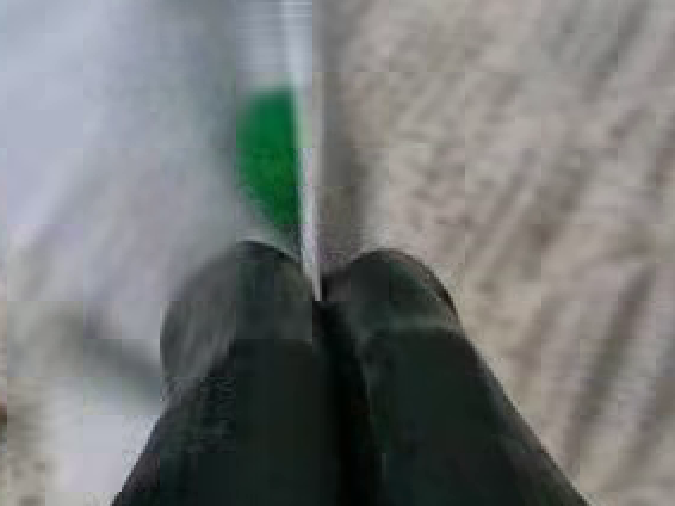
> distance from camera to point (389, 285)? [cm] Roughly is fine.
Depth: 9 centimetres.
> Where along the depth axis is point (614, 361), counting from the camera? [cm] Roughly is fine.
It's roughly 40 centimetres from the lens.
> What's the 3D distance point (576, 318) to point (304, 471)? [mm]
It's about 367 millimetres.
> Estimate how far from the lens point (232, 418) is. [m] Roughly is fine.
0.07 metres from the camera.
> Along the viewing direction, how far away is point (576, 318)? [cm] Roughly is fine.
42 centimetres or so.
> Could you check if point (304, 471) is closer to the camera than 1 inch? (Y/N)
N
